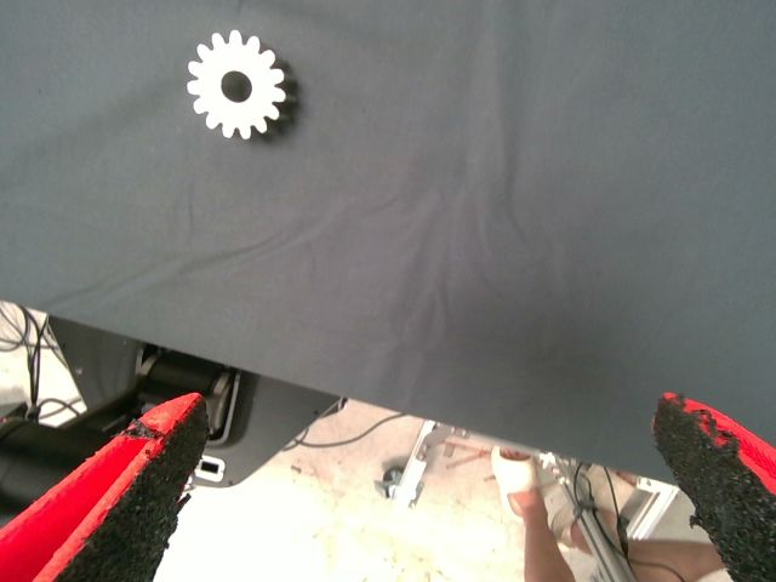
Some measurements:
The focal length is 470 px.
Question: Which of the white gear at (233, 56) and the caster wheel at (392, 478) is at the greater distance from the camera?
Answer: Looks like the caster wheel.

